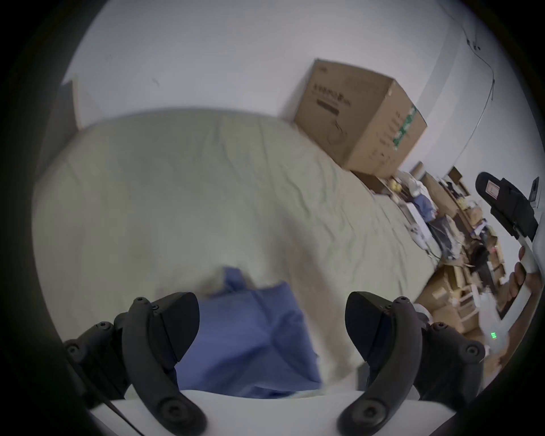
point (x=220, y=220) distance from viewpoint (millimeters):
313
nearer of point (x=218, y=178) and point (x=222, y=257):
point (x=222, y=257)
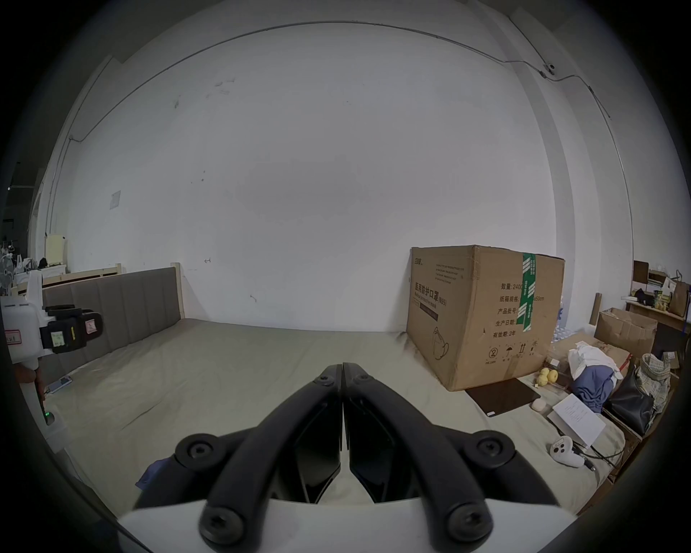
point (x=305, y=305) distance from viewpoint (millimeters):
1164
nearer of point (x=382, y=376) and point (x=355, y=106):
point (x=382, y=376)
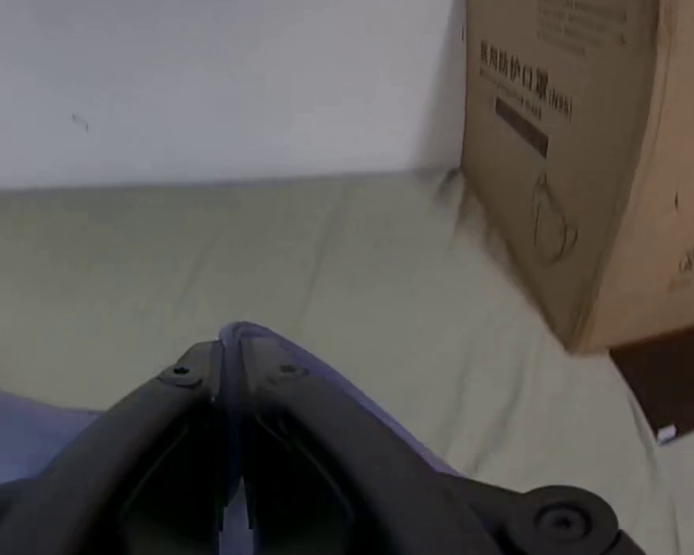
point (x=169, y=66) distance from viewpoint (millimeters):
855
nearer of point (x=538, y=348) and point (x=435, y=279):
point (x=538, y=348)
